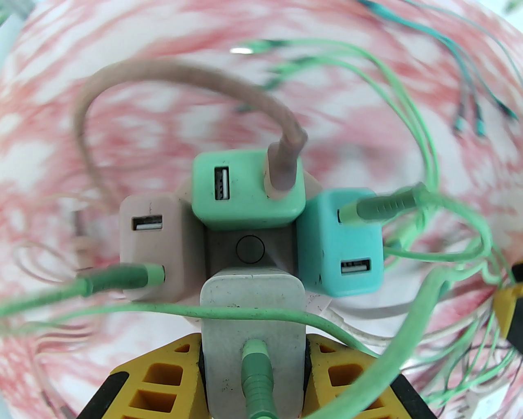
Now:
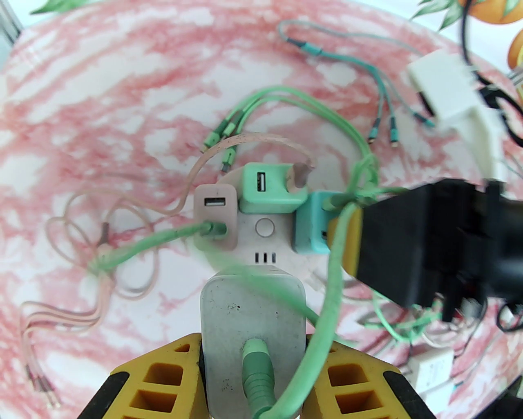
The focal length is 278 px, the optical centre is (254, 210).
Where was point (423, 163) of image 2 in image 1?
[510, 168]
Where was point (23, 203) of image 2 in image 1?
[28, 201]
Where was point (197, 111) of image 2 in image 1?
[249, 81]
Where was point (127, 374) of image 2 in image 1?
on the gripper
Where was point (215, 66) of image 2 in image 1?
[271, 26]
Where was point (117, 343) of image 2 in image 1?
hidden
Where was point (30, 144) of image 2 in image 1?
[37, 129]
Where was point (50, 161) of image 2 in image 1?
[58, 149]
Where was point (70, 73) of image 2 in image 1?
[86, 42]
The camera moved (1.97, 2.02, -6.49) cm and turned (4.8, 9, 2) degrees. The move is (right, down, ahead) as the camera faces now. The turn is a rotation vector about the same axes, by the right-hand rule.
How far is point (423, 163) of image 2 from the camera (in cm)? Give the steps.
In image 1: (510, 168)
Lens distortion: too large to triangulate
Depth by eye ~ 27.4 cm
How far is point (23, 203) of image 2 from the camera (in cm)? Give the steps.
In image 1: (28, 201)
Lens distortion: too large to triangulate
Depth by eye ~ 21.0 cm
